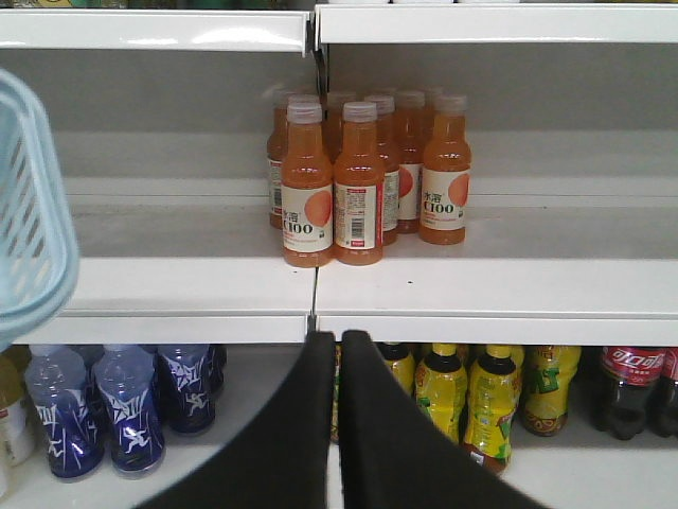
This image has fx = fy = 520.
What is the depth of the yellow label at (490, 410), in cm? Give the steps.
Real size ~ 5.5 cm
Endpoints: (470, 408), (514, 413)
Apparent size = sqrt((514 - 470)**2 + (413 - 408)**2) = 44 px
Depth = focal length * real size / apparent size = 520 * 5.5 / 44 = 65.0 cm
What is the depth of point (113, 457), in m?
0.722
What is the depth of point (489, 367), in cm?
66.9
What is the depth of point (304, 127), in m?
0.600
